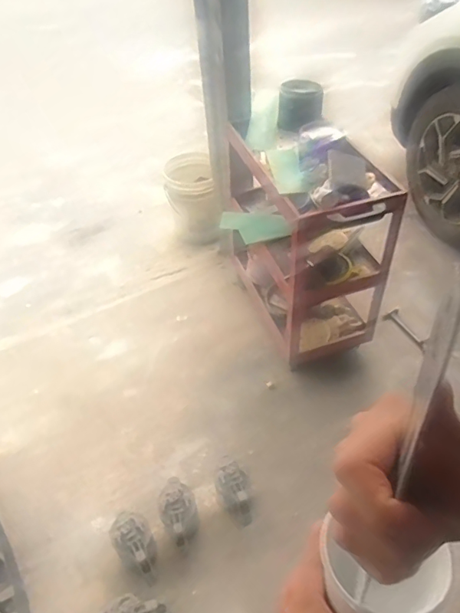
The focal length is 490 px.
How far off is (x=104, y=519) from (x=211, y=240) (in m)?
1.32

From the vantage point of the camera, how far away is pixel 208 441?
1627mm

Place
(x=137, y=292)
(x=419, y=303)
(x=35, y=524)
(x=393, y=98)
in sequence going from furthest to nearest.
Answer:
(x=393, y=98) → (x=137, y=292) → (x=419, y=303) → (x=35, y=524)

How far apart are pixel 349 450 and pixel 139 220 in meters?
2.38

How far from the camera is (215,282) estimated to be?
7.069 feet

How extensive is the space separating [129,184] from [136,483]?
1665mm

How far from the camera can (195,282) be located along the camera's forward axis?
216.6cm

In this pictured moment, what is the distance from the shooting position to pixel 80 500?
5.007ft

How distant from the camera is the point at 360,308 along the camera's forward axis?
1.78 meters

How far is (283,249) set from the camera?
5.450 ft

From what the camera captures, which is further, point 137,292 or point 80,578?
point 137,292

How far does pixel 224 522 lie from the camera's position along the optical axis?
1.45 meters

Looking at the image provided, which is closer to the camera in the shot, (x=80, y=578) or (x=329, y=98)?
(x=80, y=578)

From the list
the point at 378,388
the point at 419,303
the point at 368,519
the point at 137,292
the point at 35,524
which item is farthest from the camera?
the point at 137,292

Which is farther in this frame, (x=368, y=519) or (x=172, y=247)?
(x=172, y=247)

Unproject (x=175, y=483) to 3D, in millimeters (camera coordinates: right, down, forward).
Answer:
(-154, 505, 1383)

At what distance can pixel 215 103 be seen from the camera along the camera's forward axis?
5.521 ft

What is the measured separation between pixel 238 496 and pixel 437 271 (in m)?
1.30

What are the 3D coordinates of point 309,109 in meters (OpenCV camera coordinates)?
(0.255, -0.634, 1.560)

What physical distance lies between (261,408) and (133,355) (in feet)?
1.85

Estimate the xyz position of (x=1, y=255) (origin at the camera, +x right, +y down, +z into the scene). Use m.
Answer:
(-1.133, -0.253, 2.415)

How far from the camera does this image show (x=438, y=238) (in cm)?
219.5

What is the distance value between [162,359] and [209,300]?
343mm
